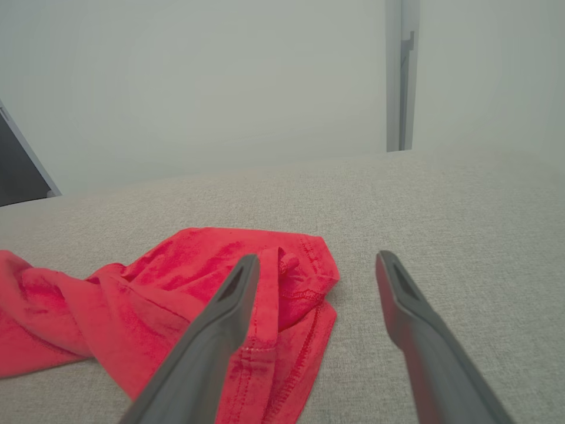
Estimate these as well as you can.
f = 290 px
The vector from the garment at (172, 295) to pixel (364, 330) has a length of 12.2 centimeters.
Measured point to point, pixel (284, 228) and the metal post at (398, 76) are 54.4 centimeters apart.
From the lens, pixel (364, 330) is about 18.1 centimeters away.
